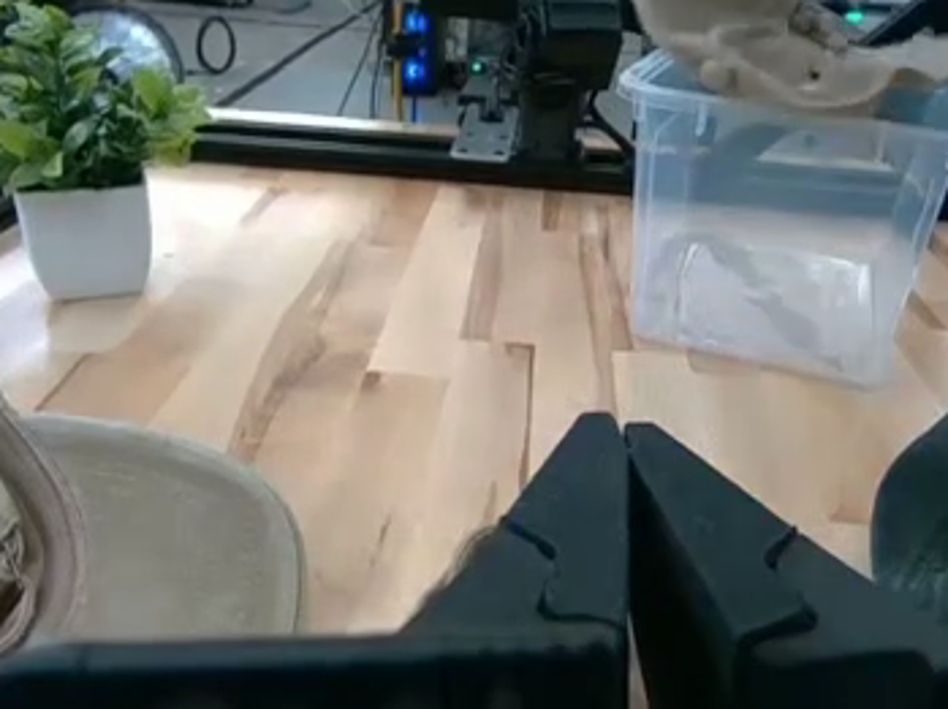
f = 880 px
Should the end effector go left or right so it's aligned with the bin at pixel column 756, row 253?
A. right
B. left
A

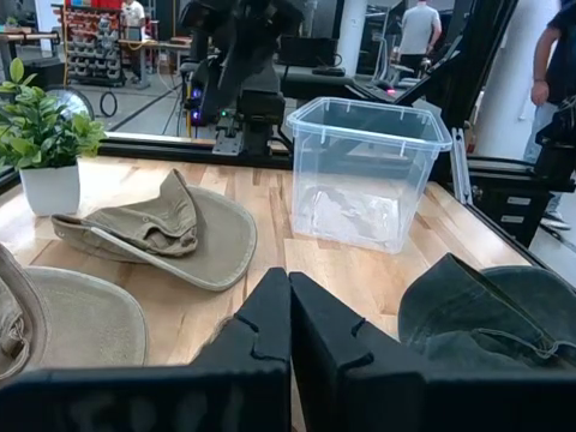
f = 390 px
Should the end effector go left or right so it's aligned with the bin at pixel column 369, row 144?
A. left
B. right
B

